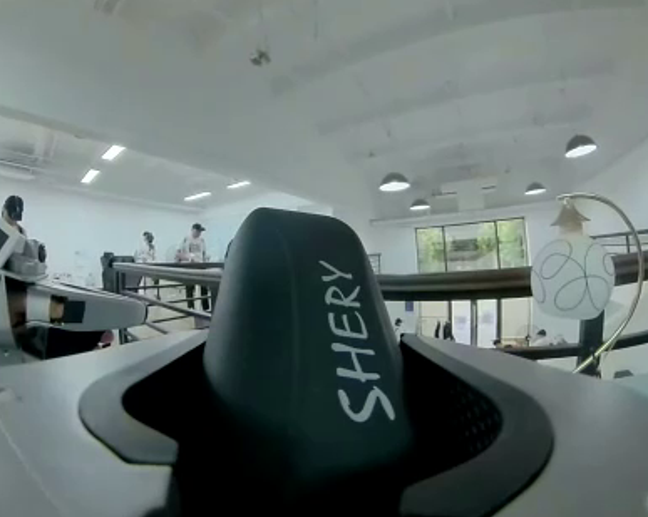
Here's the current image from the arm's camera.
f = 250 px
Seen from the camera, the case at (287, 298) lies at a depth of 9 centimetres.
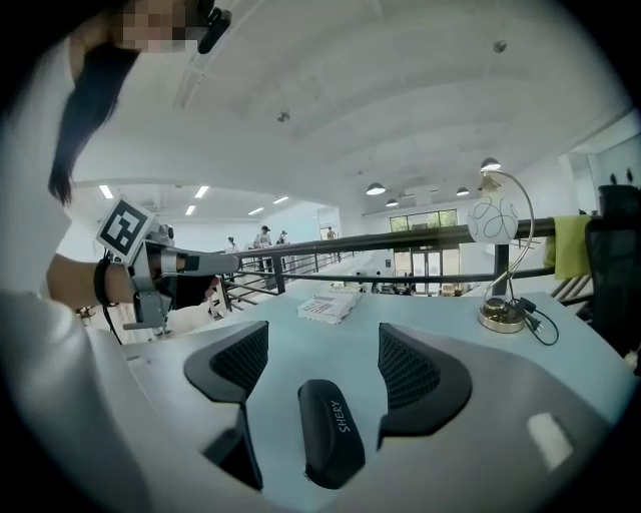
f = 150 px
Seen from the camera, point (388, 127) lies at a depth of 281 centimetres.
